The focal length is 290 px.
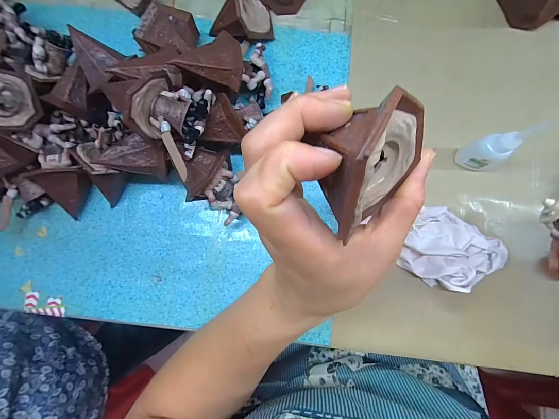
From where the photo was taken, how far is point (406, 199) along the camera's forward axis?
14.9cm

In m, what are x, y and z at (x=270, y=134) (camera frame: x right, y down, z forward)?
(-0.004, -0.031, 0.119)

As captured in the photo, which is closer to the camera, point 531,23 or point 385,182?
point 385,182

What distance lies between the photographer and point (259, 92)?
31.9 centimetres

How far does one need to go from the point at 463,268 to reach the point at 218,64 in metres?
0.306

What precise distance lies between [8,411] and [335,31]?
2.076ft

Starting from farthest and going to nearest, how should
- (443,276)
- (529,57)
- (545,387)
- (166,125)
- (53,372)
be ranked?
(545,387)
(53,372)
(529,57)
(443,276)
(166,125)

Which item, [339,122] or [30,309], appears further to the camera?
[30,309]

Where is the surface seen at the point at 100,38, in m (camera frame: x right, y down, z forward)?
(-0.230, -0.221, 0.373)

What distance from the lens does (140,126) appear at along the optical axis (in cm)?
25.5

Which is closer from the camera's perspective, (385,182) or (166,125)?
(385,182)

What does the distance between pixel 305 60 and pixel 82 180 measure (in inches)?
11.43

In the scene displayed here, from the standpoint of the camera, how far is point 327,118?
0.121m

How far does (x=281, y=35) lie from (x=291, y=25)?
0.058ft

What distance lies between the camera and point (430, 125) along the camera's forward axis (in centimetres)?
32.2

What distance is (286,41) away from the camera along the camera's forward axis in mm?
350

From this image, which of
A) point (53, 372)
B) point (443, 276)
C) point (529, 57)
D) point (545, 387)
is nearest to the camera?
point (443, 276)

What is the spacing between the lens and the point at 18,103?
0.294 metres

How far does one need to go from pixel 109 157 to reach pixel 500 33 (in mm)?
437

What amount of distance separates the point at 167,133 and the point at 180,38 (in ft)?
0.408

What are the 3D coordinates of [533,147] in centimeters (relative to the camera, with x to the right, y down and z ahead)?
(26.7, -6.5, 30.3)

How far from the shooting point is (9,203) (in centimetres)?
32.6

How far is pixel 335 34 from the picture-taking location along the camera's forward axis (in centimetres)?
34.5
